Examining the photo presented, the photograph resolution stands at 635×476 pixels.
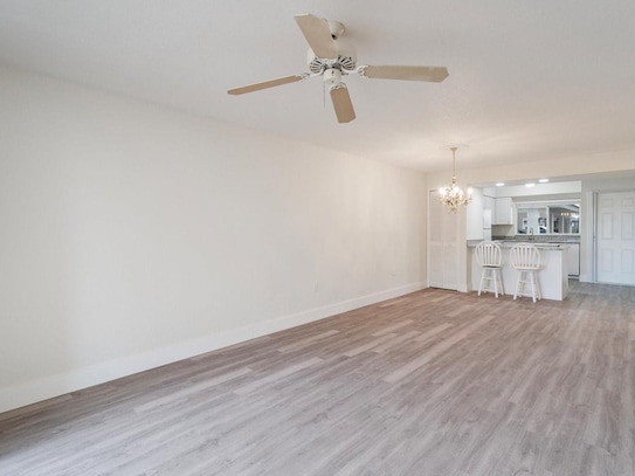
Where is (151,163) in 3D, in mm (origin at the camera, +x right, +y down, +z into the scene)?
(-1529, -696, 3370)

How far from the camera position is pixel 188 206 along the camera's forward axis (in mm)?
3617

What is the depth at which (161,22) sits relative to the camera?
2.08 metres

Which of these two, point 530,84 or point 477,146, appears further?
point 477,146

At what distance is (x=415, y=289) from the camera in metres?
6.94

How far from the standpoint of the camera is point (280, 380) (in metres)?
3.00

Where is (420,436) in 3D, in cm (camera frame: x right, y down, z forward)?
(63, 121, 213)

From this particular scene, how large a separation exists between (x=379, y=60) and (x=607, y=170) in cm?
461

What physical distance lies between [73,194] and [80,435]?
69.6 inches

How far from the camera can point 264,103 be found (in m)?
3.32

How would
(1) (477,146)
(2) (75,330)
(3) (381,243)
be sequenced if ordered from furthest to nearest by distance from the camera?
(3) (381,243), (1) (477,146), (2) (75,330)

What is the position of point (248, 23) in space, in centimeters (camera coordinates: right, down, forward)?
(-39, -124, 206)

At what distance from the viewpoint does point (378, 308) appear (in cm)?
558

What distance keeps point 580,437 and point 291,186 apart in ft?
12.1

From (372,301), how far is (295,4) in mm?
4723

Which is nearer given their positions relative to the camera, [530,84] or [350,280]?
[530,84]

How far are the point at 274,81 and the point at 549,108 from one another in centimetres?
272

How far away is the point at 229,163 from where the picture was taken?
3.94 meters

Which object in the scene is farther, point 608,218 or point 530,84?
point 608,218

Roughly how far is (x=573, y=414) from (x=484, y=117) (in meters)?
2.77

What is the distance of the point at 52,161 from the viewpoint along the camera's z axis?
286 cm

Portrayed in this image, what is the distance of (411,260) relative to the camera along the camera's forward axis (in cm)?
685

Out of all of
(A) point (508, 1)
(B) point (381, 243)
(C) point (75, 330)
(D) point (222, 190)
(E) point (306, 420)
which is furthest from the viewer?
(B) point (381, 243)
